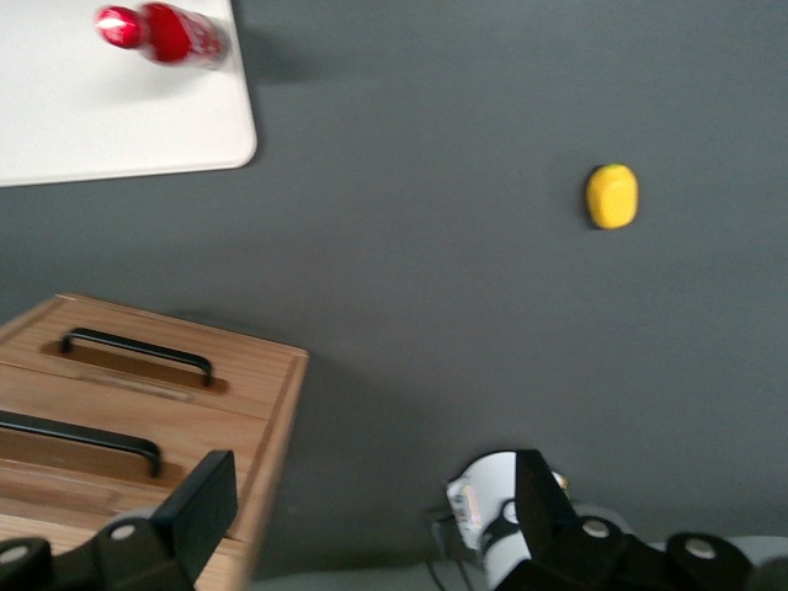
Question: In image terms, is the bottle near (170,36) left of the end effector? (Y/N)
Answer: Y

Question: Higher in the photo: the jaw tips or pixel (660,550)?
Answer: the jaw tips

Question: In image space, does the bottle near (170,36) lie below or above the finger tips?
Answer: above

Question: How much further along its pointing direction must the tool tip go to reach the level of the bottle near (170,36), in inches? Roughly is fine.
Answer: 11 inches

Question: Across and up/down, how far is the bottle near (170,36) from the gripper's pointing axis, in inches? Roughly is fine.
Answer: 7 inches left, 9 inches up

